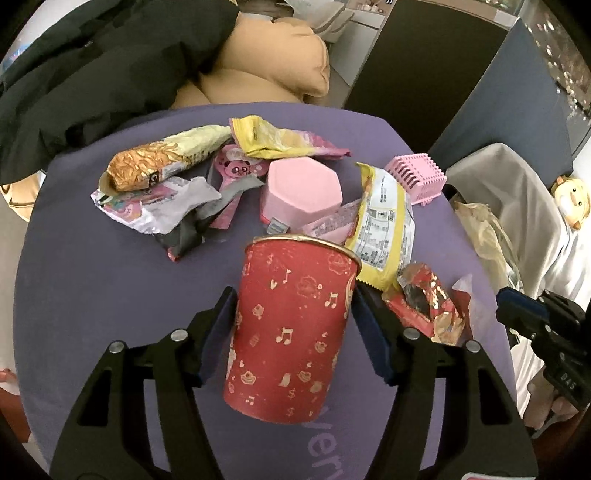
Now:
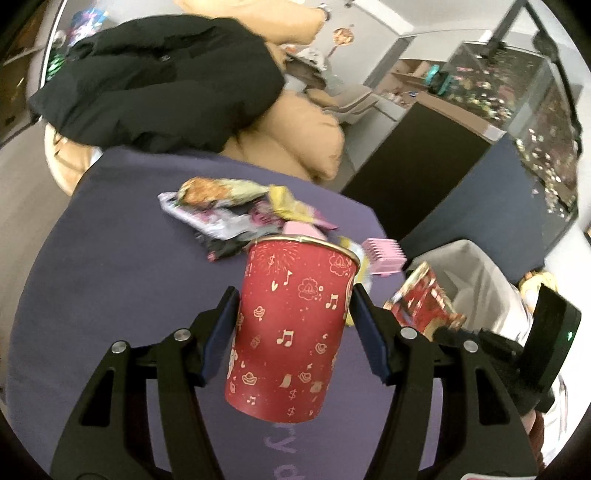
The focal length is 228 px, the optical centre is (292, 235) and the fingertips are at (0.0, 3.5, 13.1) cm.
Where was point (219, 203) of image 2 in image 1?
[164, 172]
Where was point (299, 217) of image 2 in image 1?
[289, 151]
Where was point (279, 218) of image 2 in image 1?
[259, 161]
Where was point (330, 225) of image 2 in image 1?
[338, 151]
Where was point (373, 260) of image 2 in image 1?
[409, 187]
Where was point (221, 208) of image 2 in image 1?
[170, 177]
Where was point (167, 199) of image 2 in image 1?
[100, 197]
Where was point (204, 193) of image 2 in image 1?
[133, 170]
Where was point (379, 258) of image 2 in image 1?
[415, 182]
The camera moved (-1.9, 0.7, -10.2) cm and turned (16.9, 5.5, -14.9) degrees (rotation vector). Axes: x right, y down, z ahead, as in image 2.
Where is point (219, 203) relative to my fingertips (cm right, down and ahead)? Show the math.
Same point in image 1: (164, 172)
Lens distortion: too large to triangulate
Depth by eye ≈ 25.7 cm
Right of the camera ≈ -8.7 cm
Down from the camera ≈ -3.8 cm
Offset = (right, down, depth) - fingertips = (-8.7, -3.8, 25.7) - (0.0, 3.5, 13.1) = (-8.7, -7.3, 12.6) cm
If I closed now, would that point be between the fingertips? no
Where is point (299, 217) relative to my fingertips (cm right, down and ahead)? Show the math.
Same point in image 1: (289, 151)
Lens distortion: small
Corrected for the turn = (289, 151) rotated by (-16.9, -5.5, 14.9) degrees = (280, 220)
Disparity in x = 280 - 299 = -19 px
Pixels from centre = 280 - 292 = -12 px
Depth = (focal length × move right - pixels from centre × move ahead) / disparity = (228 × (-1.9) - (-12) × (-10.2)) / (-19) = (-433.2 - 122.4) / (-19) = -555.6 / (-19) = 29.2 cm
Right of the camera = (x - centre x) × depth / focal length = (299 - 292) × 29.2 / 228 = 0.9 cm
Down from the camera = (y - centre y) × depth / focal length = (217 - 235) × 29.2 / 228 = -2.3 cm
Offset = (right, down, depth) - fingertips = (0.9, -2.3, 29.2) - (0.0, 3.5, 13.1) = (0.9, -5.8, 16.1) cm
If I closed now, would that point be between the fingertips? no
